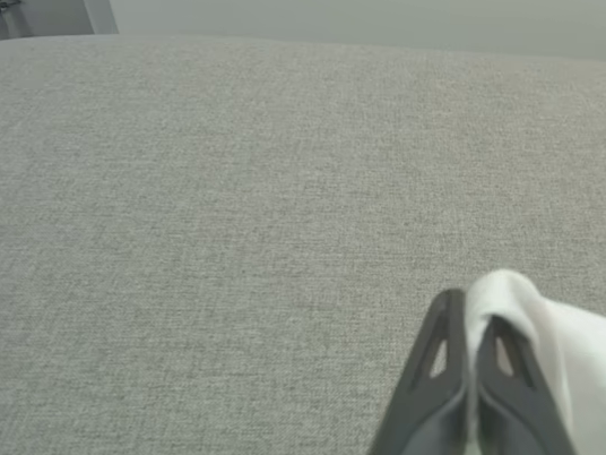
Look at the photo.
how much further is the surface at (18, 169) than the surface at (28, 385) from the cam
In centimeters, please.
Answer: 9.7 cm farther.
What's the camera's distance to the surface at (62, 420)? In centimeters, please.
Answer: The depth is 19.1 cm.
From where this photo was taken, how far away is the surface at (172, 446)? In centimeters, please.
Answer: That's 17.9 cm.
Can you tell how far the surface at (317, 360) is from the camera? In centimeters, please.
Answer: I'd estimate 19.4 cm.
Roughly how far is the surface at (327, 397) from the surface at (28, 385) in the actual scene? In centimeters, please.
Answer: Approximately 9.7 cm.
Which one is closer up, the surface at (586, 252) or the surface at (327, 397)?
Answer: Pretty sure it's the surface at (327, 397).
